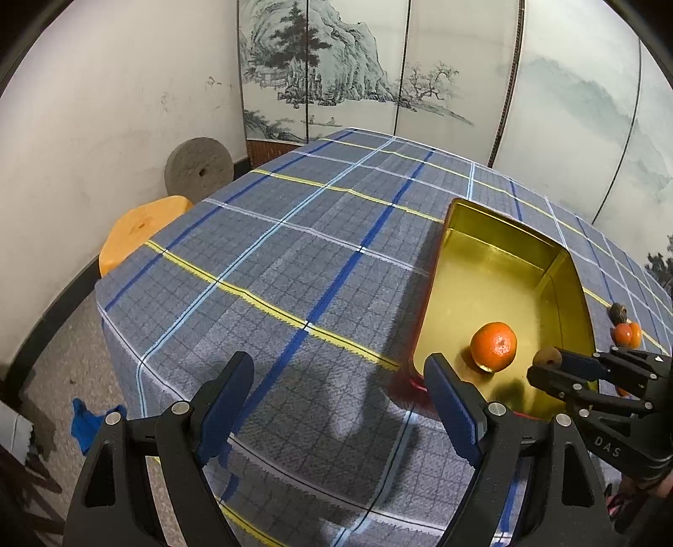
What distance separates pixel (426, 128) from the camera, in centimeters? 89.3 cm
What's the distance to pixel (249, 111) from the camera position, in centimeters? 130.4 cm
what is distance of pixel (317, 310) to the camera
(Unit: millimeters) 219 mm
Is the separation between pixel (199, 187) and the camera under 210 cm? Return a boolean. true
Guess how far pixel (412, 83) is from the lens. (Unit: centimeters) 81.1 cm
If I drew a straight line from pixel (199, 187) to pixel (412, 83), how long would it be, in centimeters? 125.7 cm
